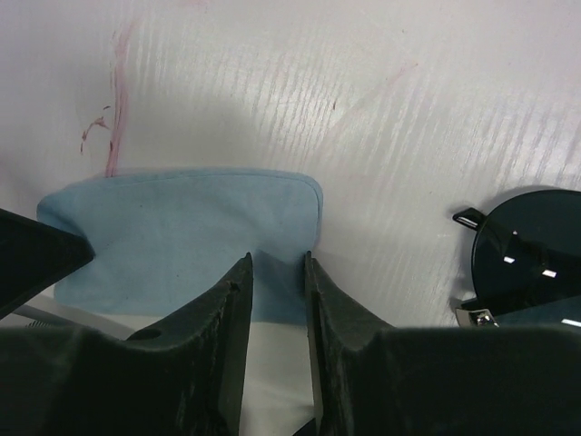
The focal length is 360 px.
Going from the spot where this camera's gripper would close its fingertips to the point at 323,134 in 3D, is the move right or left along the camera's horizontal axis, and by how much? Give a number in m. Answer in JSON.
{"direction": "right", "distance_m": 0.018}

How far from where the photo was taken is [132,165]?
0.16 meters

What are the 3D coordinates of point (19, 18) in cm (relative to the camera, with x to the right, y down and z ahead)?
(-12.4, -9.1, 16.0)

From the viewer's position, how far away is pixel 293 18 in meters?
0.13

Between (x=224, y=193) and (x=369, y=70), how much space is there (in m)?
0.08

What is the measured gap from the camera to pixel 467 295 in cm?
14.0

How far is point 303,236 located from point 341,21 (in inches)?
3.30

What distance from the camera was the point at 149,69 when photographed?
0.15 metres

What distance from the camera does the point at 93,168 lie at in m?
0.17

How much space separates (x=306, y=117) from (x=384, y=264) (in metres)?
0.07

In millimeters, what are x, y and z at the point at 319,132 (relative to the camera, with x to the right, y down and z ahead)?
(10, -35, 140)

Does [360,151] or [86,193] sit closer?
[360,151]

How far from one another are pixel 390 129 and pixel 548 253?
0.228ft

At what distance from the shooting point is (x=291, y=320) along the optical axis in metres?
0.16

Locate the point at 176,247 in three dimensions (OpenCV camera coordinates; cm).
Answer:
(-5.4, 1.3, 16.5)

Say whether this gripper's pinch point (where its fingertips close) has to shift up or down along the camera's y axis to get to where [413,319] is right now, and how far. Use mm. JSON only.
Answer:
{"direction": "down", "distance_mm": 21}

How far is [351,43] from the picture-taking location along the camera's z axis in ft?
0.43

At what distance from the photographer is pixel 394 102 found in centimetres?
13.2

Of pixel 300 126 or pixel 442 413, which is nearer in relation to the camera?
pixel 442 413

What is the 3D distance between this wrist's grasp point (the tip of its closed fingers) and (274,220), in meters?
0.02

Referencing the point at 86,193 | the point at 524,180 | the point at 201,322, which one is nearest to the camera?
the point at 201,322

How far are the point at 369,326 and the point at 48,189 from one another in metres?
0.17

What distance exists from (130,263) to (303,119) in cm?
10.8

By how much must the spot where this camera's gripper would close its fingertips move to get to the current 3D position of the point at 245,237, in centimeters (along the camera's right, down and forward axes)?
(-1.5, -1.2, 0.7)

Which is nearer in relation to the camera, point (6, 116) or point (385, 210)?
point (385, 210)

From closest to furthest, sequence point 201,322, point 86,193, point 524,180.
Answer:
1. point 201,322
2. point 524,180
3. point 86,193

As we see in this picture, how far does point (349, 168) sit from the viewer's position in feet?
0.46
